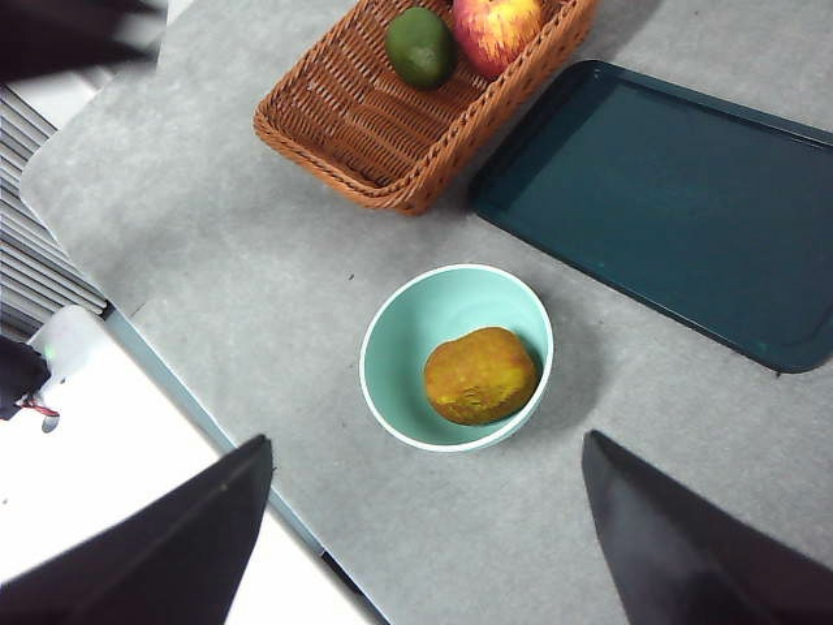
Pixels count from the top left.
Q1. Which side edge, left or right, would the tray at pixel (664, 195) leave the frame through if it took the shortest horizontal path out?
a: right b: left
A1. a

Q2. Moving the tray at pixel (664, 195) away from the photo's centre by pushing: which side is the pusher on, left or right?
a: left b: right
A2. a

